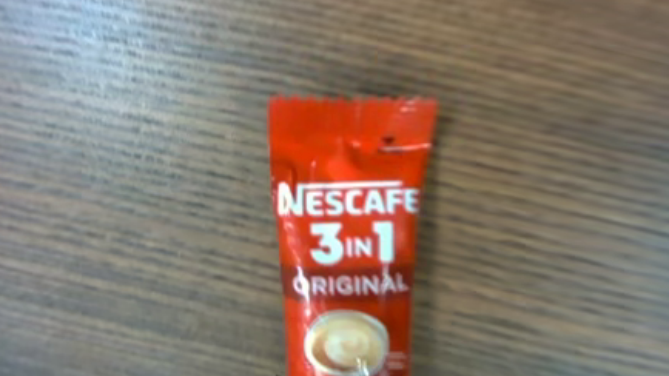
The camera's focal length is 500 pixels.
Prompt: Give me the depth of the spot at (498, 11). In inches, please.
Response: 4.2 inches.

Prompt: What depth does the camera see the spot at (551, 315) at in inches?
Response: 4.5 inches.

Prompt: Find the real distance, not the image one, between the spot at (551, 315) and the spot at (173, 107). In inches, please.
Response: 4.0 inches.

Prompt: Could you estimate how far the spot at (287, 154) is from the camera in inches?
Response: 4.1 inches.

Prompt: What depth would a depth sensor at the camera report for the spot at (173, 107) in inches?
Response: 4.7 inches.

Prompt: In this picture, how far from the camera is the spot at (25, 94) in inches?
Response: 4.9 inches.

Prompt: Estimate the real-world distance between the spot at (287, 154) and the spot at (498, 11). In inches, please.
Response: 2.2 inches.

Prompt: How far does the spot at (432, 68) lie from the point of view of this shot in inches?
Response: 4.4 inches.

